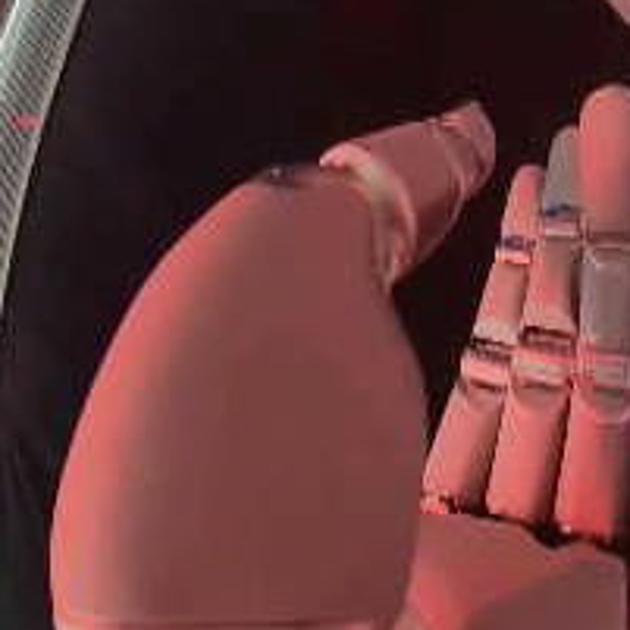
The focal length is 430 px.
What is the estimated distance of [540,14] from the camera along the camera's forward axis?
0.500 meters

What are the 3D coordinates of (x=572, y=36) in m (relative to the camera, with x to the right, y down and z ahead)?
(0.375, -0.335, 0.501)

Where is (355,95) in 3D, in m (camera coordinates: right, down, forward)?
(0.057, -0.274, 0.628)

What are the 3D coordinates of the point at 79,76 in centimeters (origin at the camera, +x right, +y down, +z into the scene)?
(-69.5, -51.7, 107.0)

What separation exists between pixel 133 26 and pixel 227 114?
1.504ft

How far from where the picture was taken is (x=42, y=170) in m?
1.136

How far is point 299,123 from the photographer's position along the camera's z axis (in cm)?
68.0

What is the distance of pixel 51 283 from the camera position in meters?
1.056

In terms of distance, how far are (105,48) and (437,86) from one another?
932 mm

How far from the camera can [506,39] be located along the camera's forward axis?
0.508 m

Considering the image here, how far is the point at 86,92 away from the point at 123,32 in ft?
0.568

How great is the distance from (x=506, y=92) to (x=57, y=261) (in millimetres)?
1093

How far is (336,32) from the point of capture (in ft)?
2.141

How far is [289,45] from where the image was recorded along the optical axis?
27.54 inches

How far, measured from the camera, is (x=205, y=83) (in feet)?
2.618

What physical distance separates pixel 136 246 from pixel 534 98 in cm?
78.4

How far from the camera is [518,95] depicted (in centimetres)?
53.2

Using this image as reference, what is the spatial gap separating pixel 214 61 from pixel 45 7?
0.766 metres
